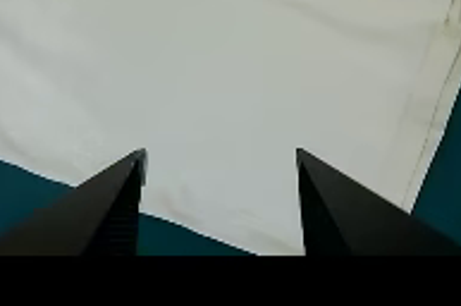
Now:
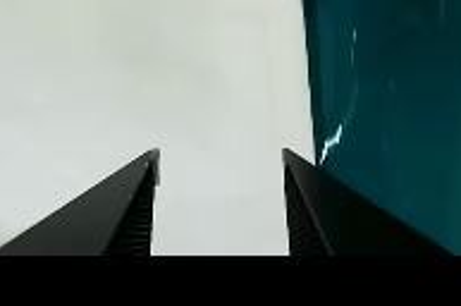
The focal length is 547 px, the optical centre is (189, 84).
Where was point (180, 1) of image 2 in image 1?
[337, 131]
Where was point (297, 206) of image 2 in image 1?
on the gripper
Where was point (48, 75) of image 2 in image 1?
[222, 138]
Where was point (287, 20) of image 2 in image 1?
[398, 169]
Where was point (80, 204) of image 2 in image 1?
on the gripper
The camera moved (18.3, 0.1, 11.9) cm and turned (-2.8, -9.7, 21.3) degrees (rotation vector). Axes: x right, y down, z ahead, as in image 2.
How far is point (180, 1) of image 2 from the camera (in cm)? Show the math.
In image 1: (337, 131)
Lens distortion: small
With the camera's turn undone = (337, 131) rotated by (2.8, 9.7, -21.3) degrees = (443, 29)
Shift in x = 443 - 180 = 263 px
Pixels from centre = 443 - 189 = 254 px
Depth = (focal length × move right - pixels from centre × move ahead) / shift = (547 × 18.3 - 254 × 11.9) / 263 = (10010.1 - 3022.6) / 263 = 6987.5 / 263 = 26.6 cm
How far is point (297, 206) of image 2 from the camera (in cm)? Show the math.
In image 1: it moves with the camera, so can't triangulate
Depth by eye ≈ 14.9 cm
